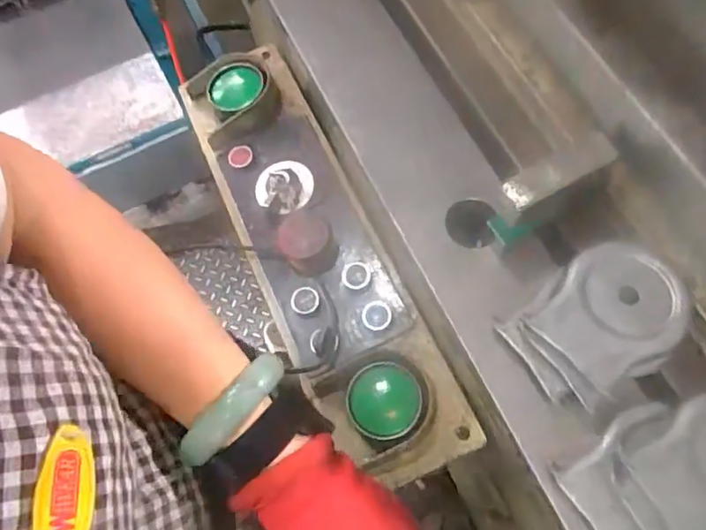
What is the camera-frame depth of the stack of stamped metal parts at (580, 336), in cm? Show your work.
Edge pixels: (537, 382), (670, 268)
Actual size across the line of sight ≈ 14.7 cm
Size in the image = sqrt((670 - 537)^2 + (382 - 268)^2) = 175 px
Focal length ≈ 560 px
Distance = focal length * actual size / size in the image = 560 * 14.7 / 175 = 47.0 cm
